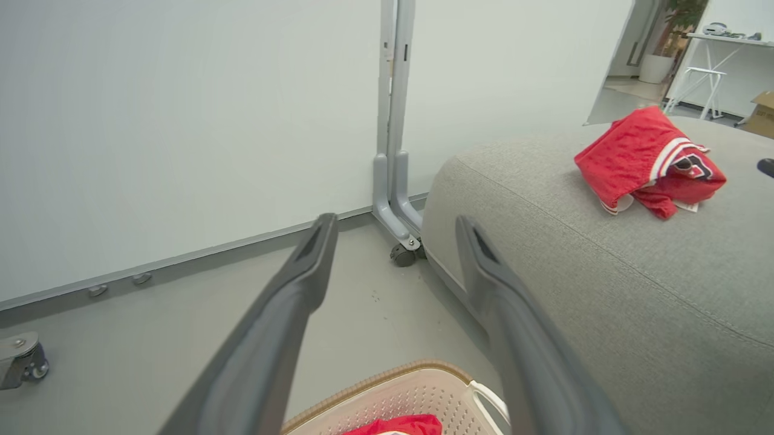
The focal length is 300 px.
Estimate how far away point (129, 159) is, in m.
0.52
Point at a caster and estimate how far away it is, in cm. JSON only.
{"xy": [401, 255], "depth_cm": 76.2}
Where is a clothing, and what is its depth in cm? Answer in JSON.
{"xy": [643, 162], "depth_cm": 36.0}
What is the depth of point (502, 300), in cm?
7.6
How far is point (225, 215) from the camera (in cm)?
66.2
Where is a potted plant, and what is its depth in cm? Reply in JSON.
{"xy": [660, 65], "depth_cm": 397.7}
